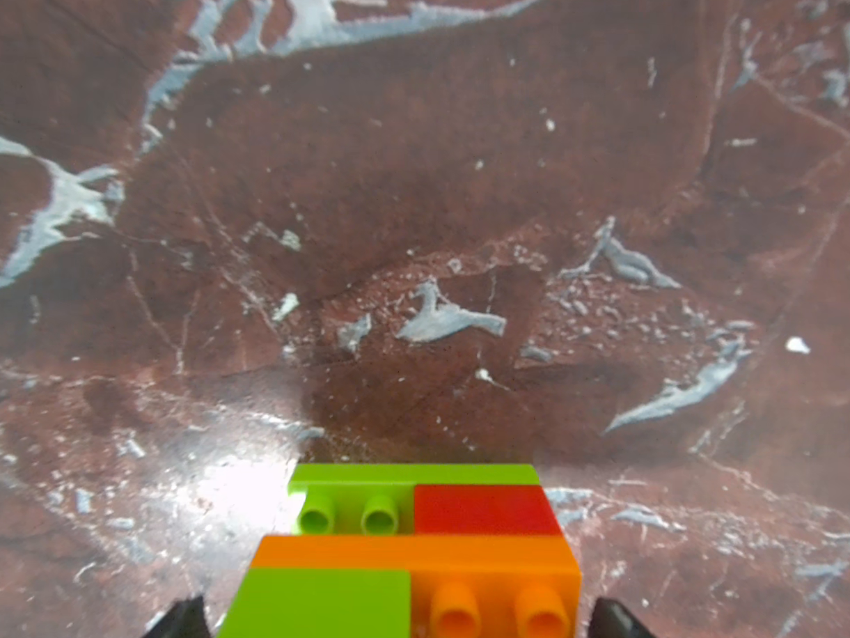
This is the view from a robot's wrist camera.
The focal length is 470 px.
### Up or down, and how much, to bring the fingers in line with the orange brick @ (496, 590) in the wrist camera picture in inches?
0.4 inches up

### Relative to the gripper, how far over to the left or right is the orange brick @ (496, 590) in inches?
0.7 inches right

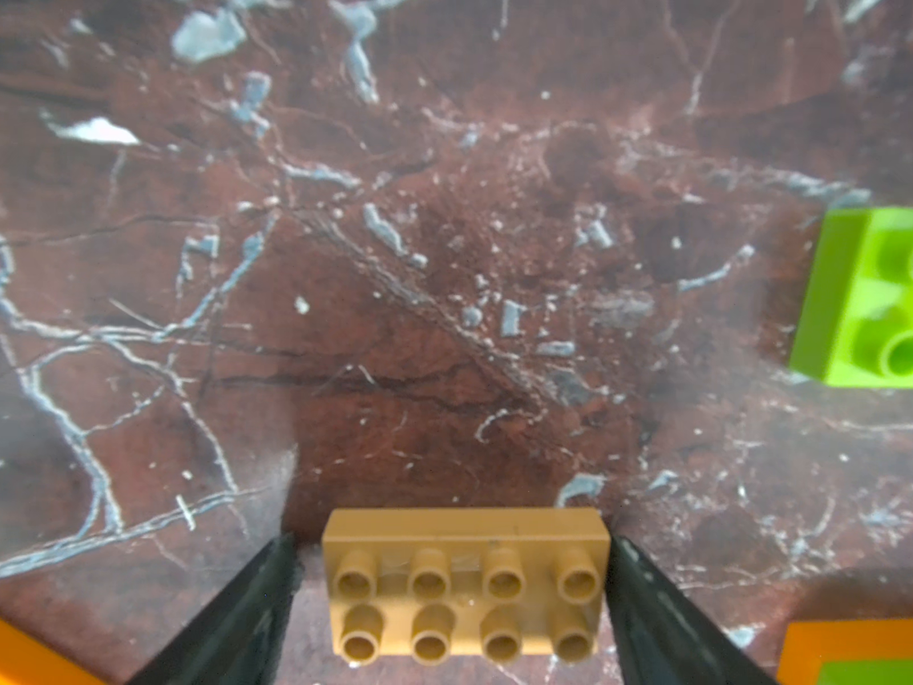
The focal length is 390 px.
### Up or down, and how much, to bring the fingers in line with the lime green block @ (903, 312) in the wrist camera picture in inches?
2.3 inches up

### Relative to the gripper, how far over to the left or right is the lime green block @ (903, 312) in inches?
3.3 inches right

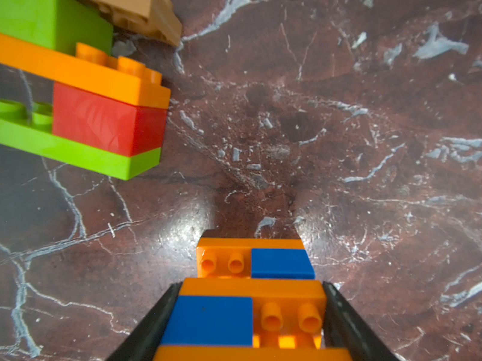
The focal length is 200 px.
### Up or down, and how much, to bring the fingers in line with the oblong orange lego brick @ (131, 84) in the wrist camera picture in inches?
3.3 inches up

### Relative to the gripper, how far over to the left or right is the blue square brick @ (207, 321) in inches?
0.6 inches left

